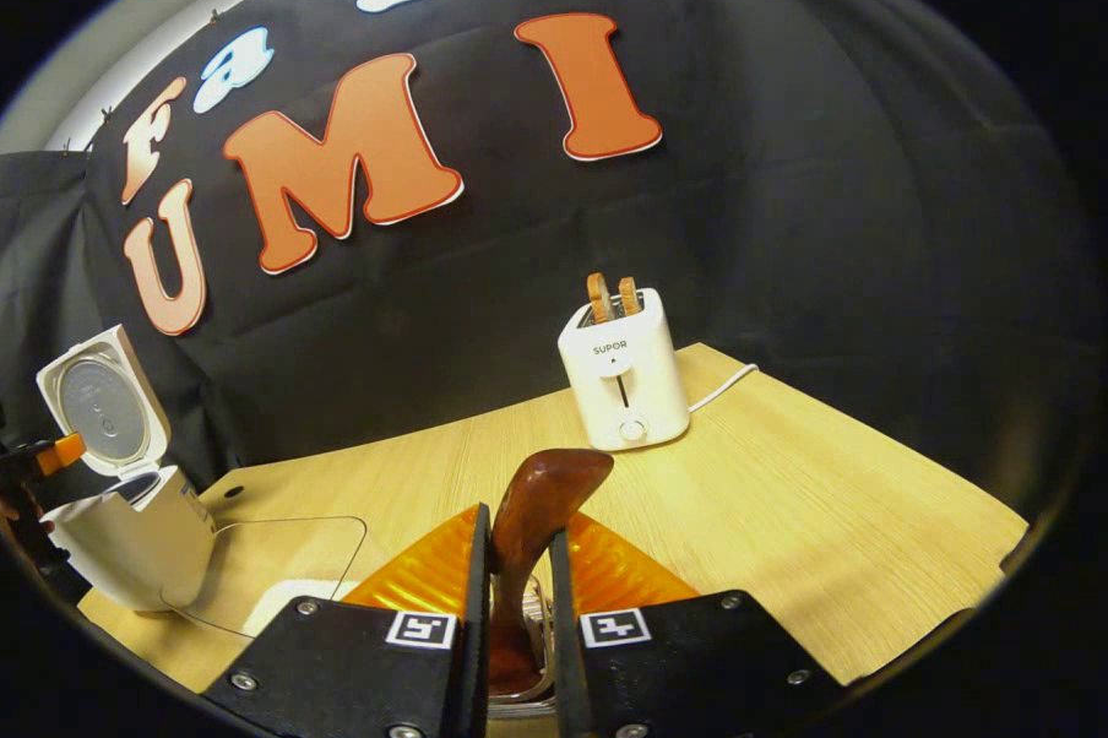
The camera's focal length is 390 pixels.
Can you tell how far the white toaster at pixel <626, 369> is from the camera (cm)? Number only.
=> 43.0
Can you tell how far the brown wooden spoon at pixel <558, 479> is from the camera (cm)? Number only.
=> 10.3
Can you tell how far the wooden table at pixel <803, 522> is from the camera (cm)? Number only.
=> 23.7
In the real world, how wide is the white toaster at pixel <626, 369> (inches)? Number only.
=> 5.1
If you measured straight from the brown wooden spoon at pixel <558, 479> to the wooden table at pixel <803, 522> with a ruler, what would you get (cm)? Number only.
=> 31.2
